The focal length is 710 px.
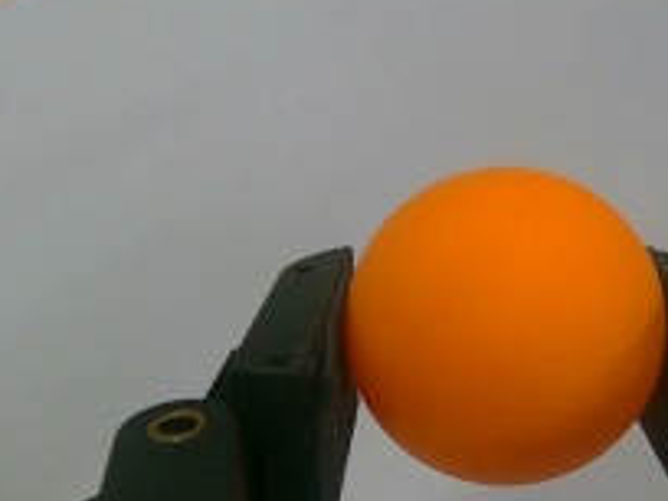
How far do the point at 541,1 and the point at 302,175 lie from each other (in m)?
0.164

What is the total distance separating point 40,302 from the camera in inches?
9.91

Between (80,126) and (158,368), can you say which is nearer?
(158,368)

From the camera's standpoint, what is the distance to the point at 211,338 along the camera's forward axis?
24.9 cm

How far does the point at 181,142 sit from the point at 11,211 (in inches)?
2.58

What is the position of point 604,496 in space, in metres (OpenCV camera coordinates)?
(0.093, 0.084, 0.230)

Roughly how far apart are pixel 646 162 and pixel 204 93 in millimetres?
193

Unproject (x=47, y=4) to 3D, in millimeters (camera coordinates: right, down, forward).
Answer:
(-119, -103, 321)

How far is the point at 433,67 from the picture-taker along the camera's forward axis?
0.322 metres

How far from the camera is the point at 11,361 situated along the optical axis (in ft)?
0.788

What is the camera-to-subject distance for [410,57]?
324 millimetres

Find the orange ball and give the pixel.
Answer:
[505, 325]

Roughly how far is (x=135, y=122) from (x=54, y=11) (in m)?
0.069

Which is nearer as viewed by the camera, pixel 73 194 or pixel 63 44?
pixel 73 194

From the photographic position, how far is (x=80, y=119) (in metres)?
0.292

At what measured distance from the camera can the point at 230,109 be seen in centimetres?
30.0

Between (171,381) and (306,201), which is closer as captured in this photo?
(171,381)

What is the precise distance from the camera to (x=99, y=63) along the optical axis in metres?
0.306
